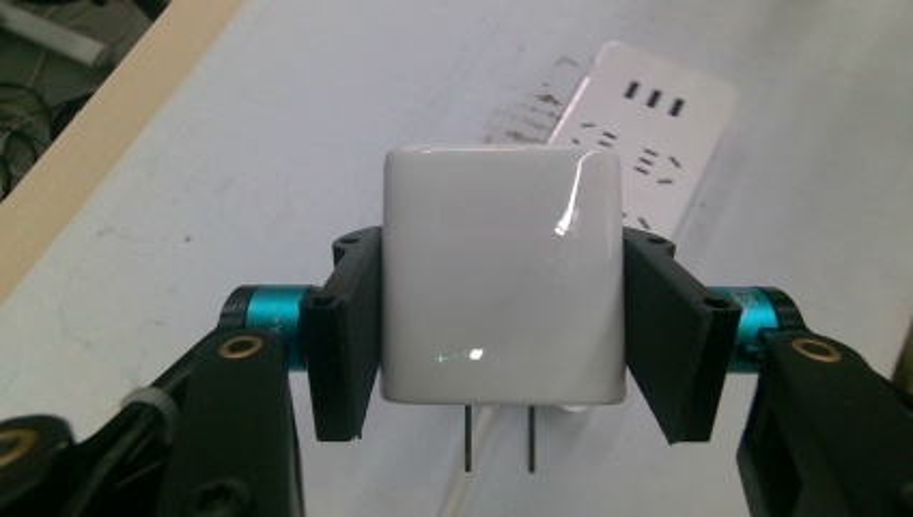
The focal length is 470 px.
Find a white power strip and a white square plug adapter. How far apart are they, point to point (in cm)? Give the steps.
White power strip: at (649, 110), depth ~ 28.3 cm
White square plug adapter: at (504, 296), depth ~ 9.3 cm
Offset in the image plane ~ 14.5 cm
Depth offset = 28.3 - 9.3 = 19.0 cm
Total distance = sqrt(offset in the image plane**2 + depth offset**2) = sqrt(14.5**2 + 19.0**2) = 23.9 cm
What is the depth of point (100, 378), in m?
0.30
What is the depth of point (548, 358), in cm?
9.2
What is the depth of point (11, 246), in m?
0.34
